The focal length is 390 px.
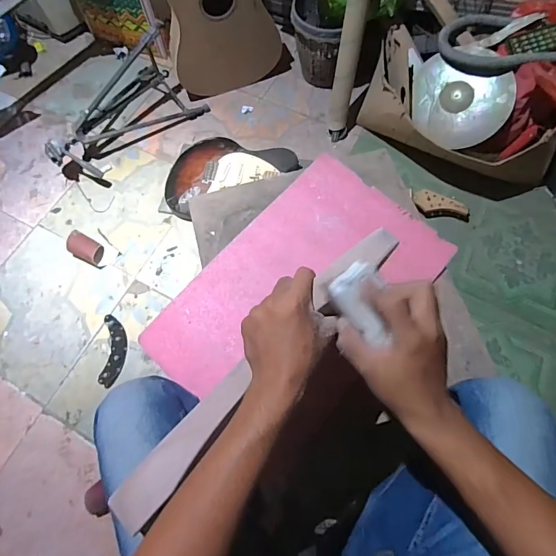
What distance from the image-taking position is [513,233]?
1.200m

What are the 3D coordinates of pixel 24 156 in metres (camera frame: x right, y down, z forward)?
(-0.884, -0.431, 1.311)

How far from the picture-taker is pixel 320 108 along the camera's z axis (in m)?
1.384

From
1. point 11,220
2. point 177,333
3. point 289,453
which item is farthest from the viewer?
point 11,220

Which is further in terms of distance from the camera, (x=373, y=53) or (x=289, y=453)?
(x=373, y=53)

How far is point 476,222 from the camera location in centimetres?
121.4

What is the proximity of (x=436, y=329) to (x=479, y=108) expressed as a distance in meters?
0.954

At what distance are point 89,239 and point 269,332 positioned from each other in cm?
99.2

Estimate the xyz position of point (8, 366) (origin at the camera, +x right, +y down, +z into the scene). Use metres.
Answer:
(-0.746, 0.234, 1.124)

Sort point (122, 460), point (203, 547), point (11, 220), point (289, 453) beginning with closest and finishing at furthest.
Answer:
point (203, 547)
point (122, 460)
point (289, 453)
point (11, 220)

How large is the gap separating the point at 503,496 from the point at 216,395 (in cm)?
28.4

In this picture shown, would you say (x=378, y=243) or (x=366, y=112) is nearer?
(x=378, y=243)

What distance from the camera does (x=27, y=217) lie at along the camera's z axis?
125.7 cm

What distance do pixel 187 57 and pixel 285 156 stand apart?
1.489 feet

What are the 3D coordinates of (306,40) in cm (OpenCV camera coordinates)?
(9.5, -79.2, 120.5)

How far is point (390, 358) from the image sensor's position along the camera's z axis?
0.380m

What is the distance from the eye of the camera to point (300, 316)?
0.422 m

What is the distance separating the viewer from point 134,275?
1.194m

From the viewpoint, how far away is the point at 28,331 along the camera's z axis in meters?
1.151

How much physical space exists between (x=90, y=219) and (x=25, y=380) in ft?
1.612

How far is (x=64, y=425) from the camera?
1081mm

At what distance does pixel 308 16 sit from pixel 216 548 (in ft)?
4.916

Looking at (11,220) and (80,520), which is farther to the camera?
(11,220)
